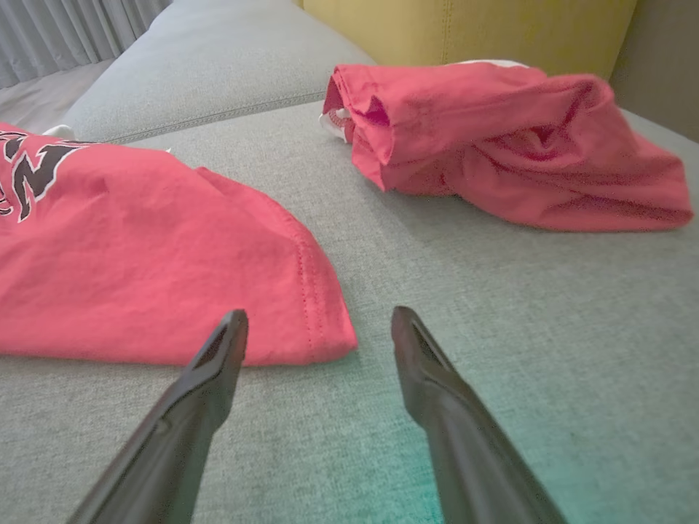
Q1. How far is pixel 448,252 from the red garment at pixel 502,137 in cm?
A1. ~5.3 centimeters

Q2. Estimate the camera's range to pixel 523,327. I need it in cm.
A2. ~14.4 centimeters

Q3. For this image, determine the depth of the red garment at pixel 502,137. I need it in cm.
A3. ~16.2 centimeters

Q4. Report the depth value at pixel 503,282. I need it in cm.
A4. ~16.1 centimeters

